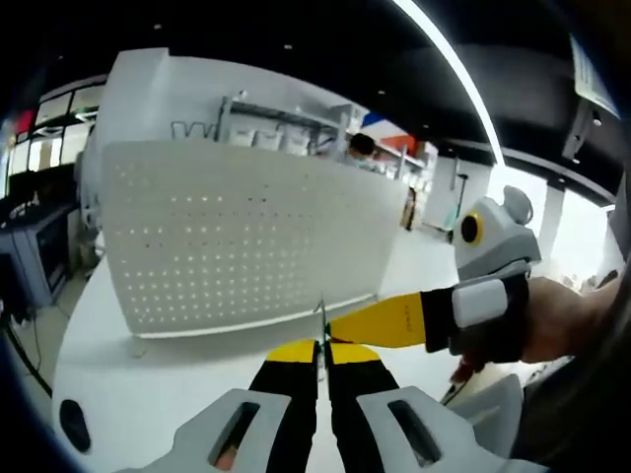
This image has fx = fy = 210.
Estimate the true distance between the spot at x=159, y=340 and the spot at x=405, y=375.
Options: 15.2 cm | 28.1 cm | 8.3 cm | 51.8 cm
51.8 cm
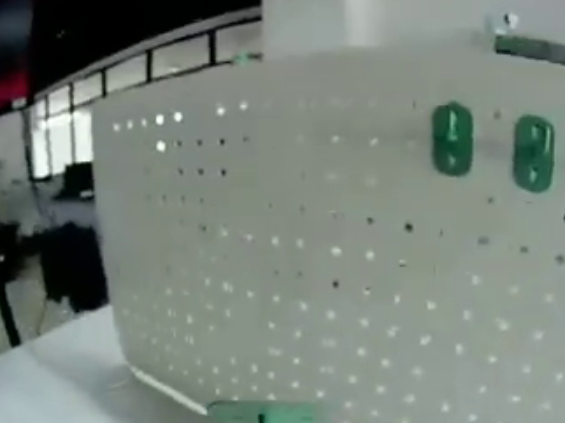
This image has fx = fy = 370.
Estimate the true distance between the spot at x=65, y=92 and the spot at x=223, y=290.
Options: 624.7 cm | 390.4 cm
624.7 cm
